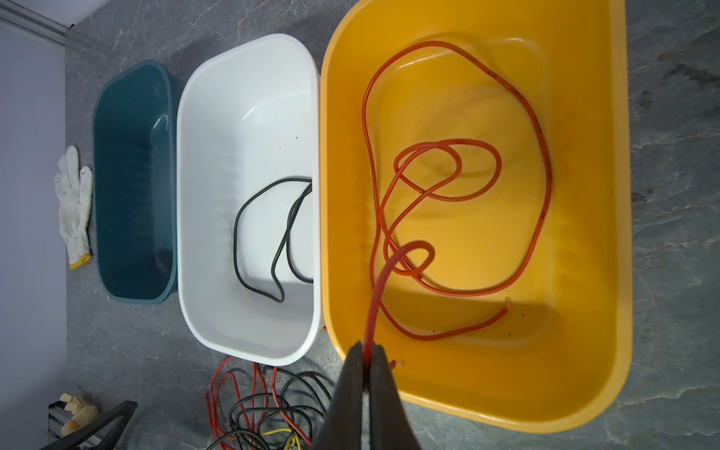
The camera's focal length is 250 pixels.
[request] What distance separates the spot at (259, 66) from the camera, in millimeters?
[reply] approx. 228 millimeters
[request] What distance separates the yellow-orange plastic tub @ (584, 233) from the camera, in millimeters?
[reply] approx. 145 millimeters
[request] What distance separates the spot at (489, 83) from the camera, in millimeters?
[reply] approx. 191 millimeters
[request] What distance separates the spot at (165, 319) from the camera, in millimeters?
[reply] approx. 364 millimeters
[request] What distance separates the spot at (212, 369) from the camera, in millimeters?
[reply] approx. 324 millimeters
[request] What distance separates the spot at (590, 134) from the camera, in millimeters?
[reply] approx. 135 millimeters
